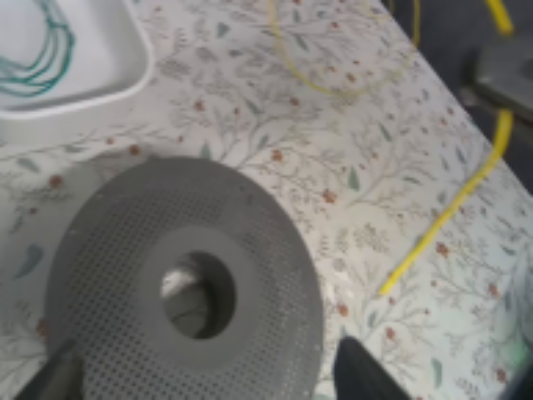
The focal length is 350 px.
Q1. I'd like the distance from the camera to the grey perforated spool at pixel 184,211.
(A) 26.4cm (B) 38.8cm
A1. (A) 26.4cm

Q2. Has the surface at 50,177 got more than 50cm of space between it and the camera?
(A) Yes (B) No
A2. (B) No

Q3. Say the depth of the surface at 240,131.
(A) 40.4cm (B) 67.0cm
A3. (A) 40.4cm

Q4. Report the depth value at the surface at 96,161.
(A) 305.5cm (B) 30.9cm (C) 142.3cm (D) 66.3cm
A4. (B) 30.9cm

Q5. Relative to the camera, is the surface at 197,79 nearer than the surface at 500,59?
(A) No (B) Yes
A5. (A) No

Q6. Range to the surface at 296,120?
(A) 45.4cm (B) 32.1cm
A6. (A) 45.4cm

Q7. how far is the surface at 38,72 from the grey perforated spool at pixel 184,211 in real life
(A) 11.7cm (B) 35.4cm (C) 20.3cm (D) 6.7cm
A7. (C) 20.3cm

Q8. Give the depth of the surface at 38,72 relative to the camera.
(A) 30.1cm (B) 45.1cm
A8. (A) 30.1cm

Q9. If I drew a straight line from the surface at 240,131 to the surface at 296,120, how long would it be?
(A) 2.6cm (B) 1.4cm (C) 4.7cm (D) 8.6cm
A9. (D) 8.6cm

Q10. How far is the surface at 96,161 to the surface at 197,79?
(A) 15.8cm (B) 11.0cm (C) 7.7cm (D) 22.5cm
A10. (A) 15.8cm

